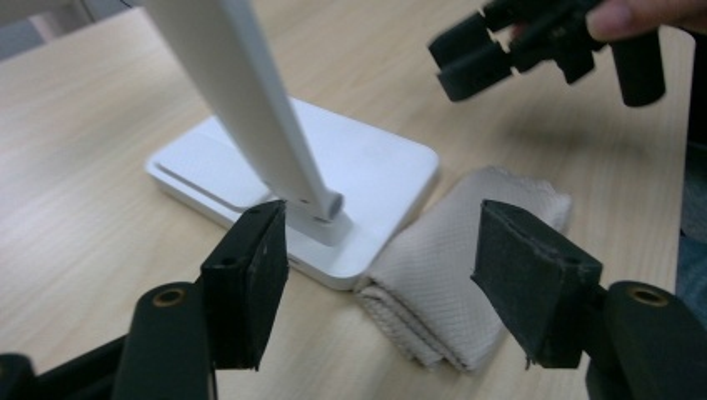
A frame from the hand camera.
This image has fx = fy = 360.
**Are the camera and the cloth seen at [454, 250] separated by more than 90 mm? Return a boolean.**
true

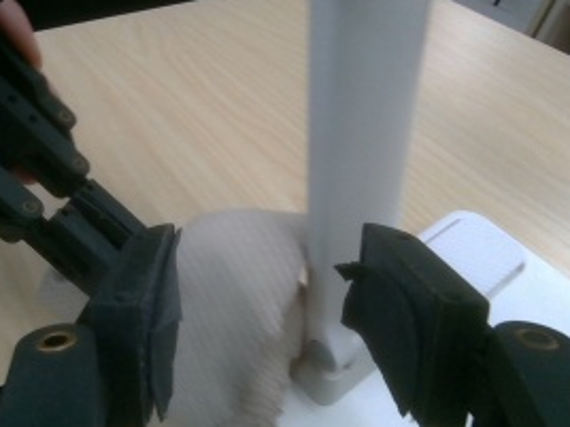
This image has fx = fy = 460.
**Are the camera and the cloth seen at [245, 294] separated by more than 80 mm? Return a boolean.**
true

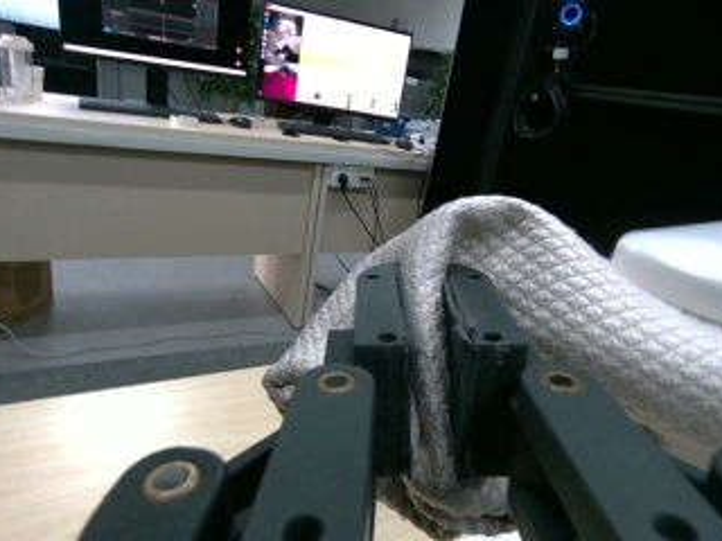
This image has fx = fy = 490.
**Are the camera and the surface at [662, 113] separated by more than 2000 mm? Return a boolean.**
false

